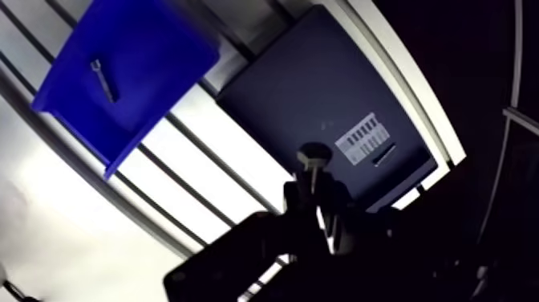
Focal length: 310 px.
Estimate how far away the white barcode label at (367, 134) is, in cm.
32.2
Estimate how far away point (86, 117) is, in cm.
28.0
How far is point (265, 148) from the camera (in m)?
0.291
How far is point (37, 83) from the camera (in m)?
0.281
